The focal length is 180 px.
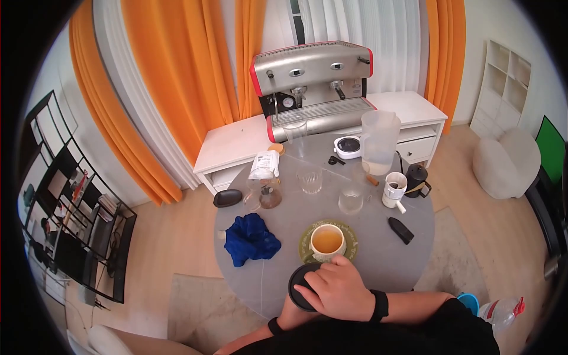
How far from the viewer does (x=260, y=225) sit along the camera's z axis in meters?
0.542

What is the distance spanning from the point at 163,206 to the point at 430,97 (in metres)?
2.741

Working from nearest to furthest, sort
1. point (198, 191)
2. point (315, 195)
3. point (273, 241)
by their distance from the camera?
point (273, 241)
point (315, 195)
point (198, 191)

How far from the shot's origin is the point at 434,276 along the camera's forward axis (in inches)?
30.49

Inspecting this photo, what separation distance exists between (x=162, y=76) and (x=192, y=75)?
212 millimetres

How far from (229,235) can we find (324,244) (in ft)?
0.886

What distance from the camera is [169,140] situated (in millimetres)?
1134

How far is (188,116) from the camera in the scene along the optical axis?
3.320ft

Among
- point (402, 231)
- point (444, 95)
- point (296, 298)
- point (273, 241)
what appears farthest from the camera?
point (444, 95)

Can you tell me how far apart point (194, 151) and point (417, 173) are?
138.5cm

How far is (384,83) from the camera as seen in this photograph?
1.206 metres

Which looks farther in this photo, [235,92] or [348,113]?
[235,92]

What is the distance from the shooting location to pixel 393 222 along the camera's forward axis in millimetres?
487

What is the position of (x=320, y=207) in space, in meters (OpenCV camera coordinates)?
(0.072, 0.082, 0.593)

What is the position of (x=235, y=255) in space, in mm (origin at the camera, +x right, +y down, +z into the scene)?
(-183, 212, 477)

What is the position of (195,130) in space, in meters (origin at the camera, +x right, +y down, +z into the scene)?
(-0.720, -0.363, 1.101)

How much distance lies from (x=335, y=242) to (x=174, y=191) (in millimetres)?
1727

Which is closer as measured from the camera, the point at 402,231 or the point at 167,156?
the point at 402,231

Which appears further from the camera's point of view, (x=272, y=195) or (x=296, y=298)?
(x=272, y=195)

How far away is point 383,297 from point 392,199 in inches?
12.96

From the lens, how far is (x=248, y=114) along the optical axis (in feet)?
4.136

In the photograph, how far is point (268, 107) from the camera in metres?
0.959

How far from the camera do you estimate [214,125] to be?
121.9 centimetres
